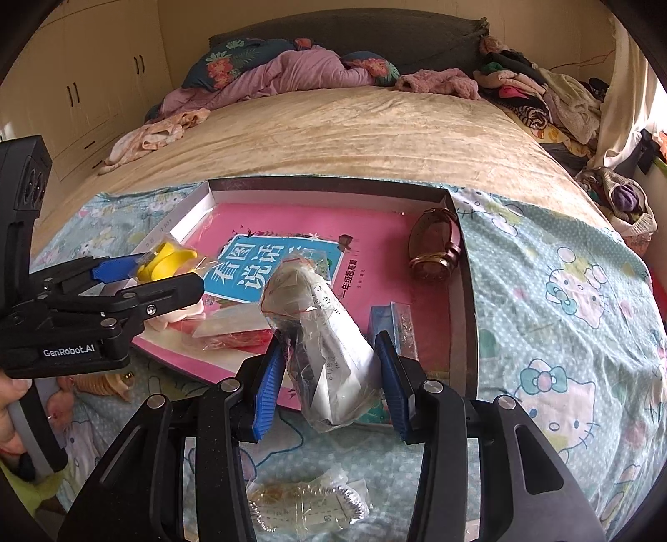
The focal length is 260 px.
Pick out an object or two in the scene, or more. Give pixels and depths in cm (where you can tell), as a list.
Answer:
- brown-strapped watch (434,250): 18.7 cm
- red-filled bag (234,338): 15.7 cm
- small blue box (384,317): 14.6 cm
- yellow hoops (167,259)

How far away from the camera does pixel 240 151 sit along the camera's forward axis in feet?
1.507

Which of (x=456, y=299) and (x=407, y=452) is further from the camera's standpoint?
(x=456, y=299)

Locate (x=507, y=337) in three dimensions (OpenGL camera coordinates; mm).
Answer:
(132, -48, -155)

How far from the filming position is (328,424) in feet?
0.288

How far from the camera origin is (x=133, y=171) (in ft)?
1.847

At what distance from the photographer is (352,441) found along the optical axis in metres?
0.127

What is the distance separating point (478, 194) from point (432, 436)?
31.7 cm

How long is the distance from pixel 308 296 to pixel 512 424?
0.285 ft

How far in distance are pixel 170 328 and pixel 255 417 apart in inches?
6.47

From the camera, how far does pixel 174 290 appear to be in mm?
117

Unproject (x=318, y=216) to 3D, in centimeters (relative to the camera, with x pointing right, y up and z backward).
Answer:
(-1.4, 6.2, -27.3)

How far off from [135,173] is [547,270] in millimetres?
902

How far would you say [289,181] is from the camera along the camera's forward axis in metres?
0.280

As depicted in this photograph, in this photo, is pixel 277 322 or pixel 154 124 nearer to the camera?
pixel 277 322

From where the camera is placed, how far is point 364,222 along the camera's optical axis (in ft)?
0.853

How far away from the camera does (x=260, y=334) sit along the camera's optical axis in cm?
15.9

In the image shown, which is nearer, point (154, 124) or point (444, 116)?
point (444, 116)
